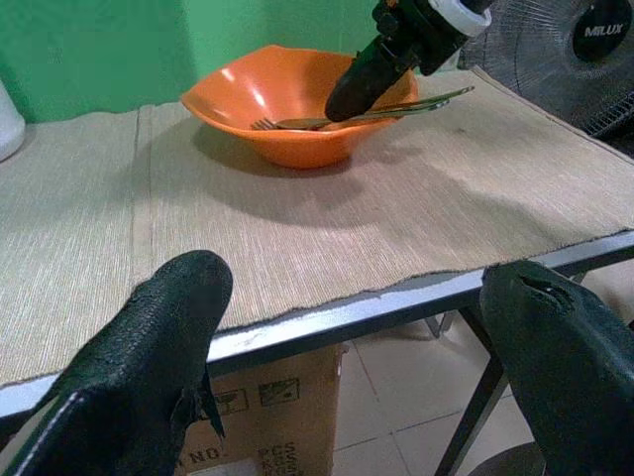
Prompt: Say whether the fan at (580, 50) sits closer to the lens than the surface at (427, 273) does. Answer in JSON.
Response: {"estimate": false}

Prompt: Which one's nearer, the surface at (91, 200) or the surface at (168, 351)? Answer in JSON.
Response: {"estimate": "surface at (168, 351)"}

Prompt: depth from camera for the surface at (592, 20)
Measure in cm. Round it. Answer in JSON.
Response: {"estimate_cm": 62}

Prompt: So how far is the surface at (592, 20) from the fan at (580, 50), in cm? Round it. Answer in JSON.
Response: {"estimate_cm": 4}

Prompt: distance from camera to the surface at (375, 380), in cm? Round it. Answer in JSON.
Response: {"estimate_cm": 84}

